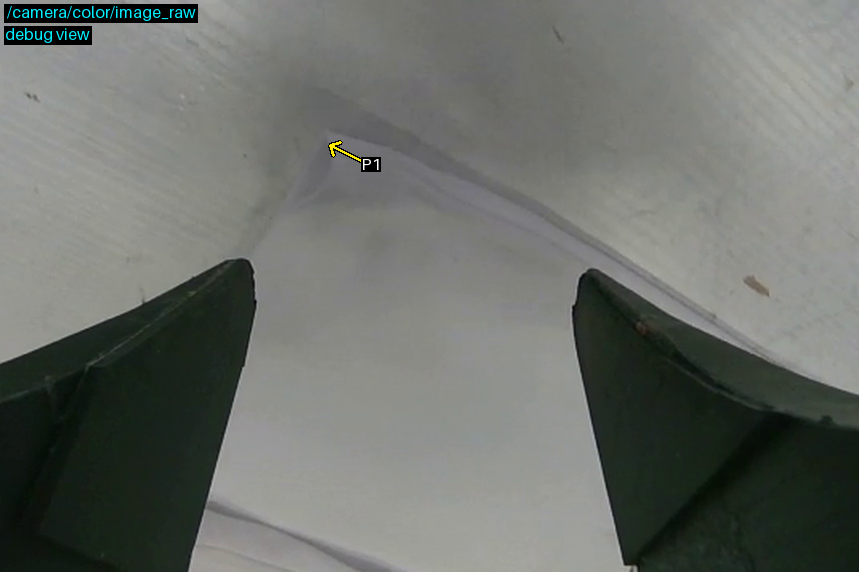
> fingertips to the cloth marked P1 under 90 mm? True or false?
True.
